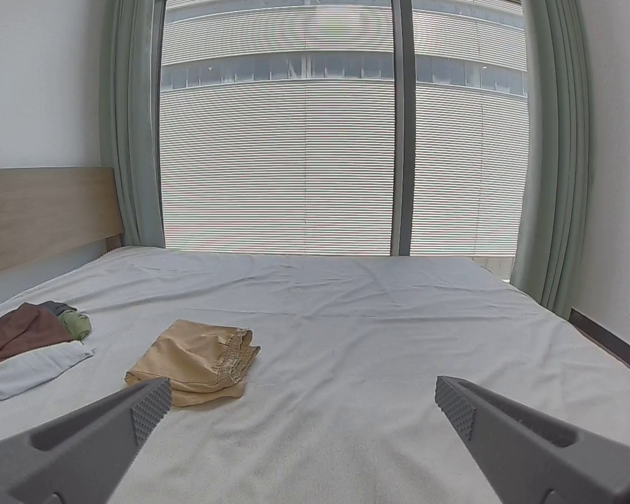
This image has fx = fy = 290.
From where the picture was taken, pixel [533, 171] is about 1.28 metres away.
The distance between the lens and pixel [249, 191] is 1.54 metres.
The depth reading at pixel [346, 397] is 0.51 metres.
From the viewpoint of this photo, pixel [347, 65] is 1.38 metres away.
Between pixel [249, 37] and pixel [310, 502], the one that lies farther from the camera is pixel [249, 37].
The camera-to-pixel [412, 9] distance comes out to 1.21 metres.
